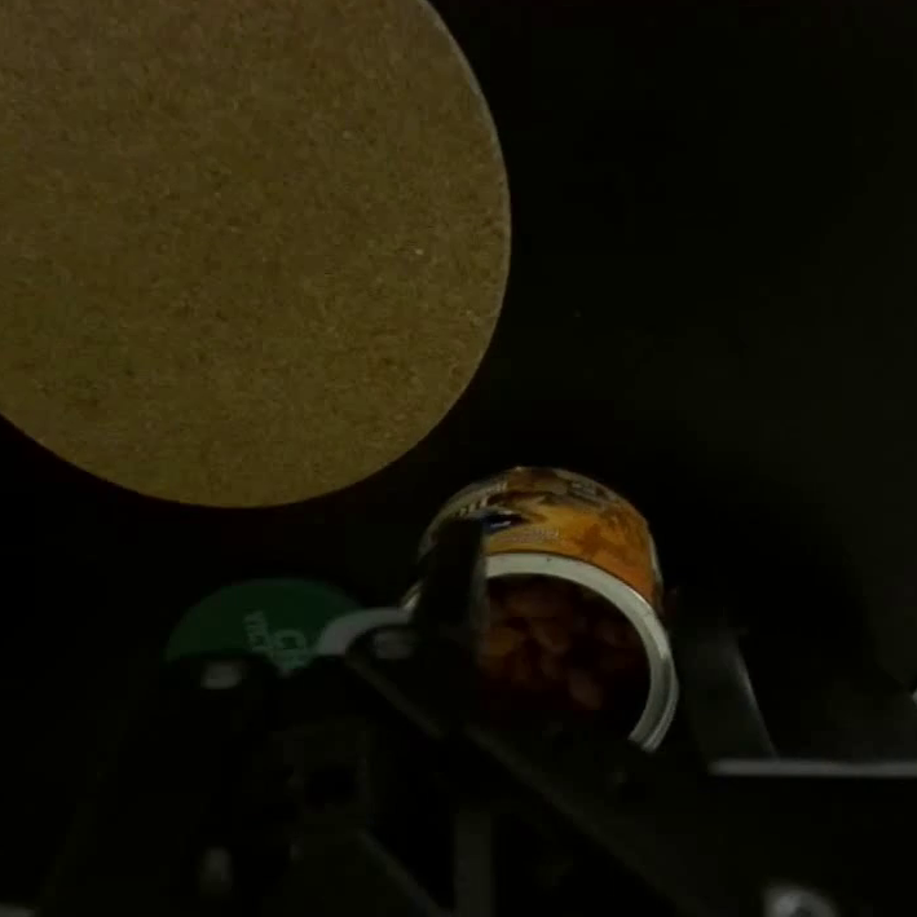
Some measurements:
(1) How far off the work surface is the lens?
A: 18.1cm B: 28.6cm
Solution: B
